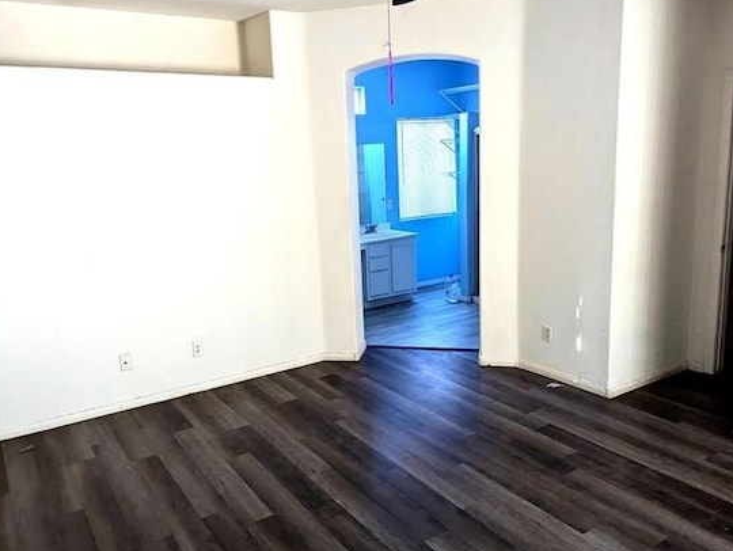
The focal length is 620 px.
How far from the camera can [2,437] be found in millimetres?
3811

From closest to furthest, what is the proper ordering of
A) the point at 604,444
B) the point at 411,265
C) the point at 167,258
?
the point at 604,444
the point at 167,258
the point at 411,265

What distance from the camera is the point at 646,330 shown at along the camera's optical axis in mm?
4259

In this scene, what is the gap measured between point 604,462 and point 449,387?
1.30 m

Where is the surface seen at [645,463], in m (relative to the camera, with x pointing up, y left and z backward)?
(-0.99, -1.46, -3.29)

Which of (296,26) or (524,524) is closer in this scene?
(524,524)

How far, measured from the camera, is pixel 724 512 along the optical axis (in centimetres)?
284

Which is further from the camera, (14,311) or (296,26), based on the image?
(296,26)

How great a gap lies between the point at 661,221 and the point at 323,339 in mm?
2613

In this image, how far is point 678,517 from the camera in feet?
9.23

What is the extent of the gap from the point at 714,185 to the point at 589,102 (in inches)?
44.1

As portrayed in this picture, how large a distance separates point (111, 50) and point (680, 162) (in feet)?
12.7

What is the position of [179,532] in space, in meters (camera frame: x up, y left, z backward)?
(-1.17, 0.85, -2.81)

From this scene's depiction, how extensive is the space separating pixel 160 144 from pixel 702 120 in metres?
3.61

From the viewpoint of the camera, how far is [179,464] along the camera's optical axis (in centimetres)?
344

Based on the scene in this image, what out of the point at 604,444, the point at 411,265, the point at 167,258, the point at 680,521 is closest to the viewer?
the point at 680,521

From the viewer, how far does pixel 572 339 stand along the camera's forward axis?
14.2ft

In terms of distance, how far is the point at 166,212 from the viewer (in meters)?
4.20

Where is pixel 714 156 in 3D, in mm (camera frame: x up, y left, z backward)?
(793, -2326, -4230)

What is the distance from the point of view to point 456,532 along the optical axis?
275 centimetres

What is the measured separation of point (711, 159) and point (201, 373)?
3.84m

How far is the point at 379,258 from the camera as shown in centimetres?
675

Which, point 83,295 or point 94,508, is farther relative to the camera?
point 83,295
